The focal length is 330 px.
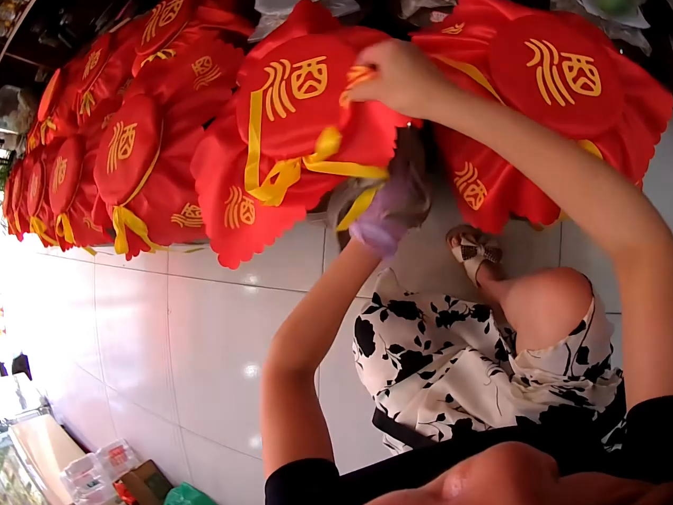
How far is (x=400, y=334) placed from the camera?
0.548m

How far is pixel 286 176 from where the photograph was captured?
420mm

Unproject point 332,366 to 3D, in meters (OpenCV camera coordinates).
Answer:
(-0.015, 0.299, 0.826)

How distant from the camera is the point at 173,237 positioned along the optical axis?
1.831 feet

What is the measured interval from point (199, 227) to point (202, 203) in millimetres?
94

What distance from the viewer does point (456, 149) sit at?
398 millimetres

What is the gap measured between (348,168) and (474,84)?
190 millimetres

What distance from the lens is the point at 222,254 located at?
0.490m

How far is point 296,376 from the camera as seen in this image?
36.4cm

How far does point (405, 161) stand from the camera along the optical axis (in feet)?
1.366

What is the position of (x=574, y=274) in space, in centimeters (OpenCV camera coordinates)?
(25.7, 2.3, 28.4)

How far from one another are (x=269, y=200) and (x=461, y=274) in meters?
0.577

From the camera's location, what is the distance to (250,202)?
0.484 metres

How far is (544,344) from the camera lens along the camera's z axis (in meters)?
0.281

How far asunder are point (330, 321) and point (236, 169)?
0.266 m

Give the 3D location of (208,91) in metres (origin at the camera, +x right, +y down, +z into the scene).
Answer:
(-0.244, -0.296, 0.518)
